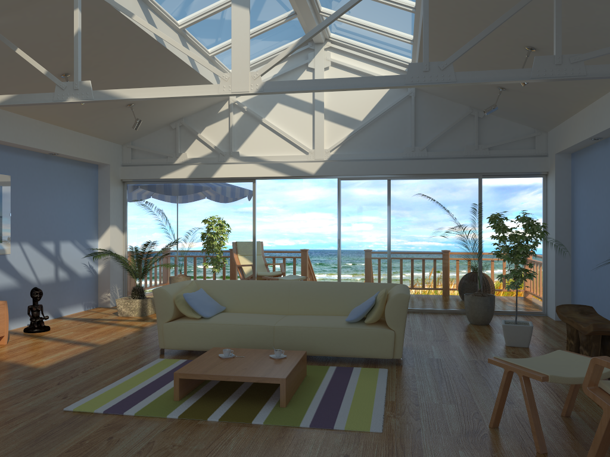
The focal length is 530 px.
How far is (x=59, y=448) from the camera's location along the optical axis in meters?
2.91

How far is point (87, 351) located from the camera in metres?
5.22

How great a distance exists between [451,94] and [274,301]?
395 cm

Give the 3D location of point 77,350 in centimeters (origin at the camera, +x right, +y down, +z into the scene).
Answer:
(-226, 122, 525)

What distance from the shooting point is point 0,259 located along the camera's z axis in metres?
6.16

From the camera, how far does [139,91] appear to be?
415 cm

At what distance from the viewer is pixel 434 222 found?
7614 millimetres

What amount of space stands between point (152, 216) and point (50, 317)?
2177 mm

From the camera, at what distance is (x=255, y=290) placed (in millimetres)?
5567

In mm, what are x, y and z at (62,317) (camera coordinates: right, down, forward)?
(-3308, 1217, 7216)

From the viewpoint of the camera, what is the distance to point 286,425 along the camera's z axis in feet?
10.6

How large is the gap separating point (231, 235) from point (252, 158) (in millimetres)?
1234

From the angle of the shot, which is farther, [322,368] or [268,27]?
[268,27]

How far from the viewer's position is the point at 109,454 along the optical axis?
284 cm

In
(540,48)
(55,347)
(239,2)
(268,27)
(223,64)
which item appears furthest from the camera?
(223,64)

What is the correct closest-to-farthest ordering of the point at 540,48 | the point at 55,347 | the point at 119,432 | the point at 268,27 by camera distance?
the point at 119,432 → the point at 540,48 → the point at 55,347 → the point at 268,27

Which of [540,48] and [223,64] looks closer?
[540,48]

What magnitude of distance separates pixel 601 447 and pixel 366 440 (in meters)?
1.19

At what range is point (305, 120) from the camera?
26.2 feet

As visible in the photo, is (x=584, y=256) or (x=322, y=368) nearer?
(x=322, y=368)

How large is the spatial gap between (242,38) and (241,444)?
9.33 feet

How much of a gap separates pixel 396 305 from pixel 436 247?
319 cm

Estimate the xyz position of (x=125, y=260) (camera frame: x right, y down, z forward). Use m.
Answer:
(-2.65, 0.48, 7.82)
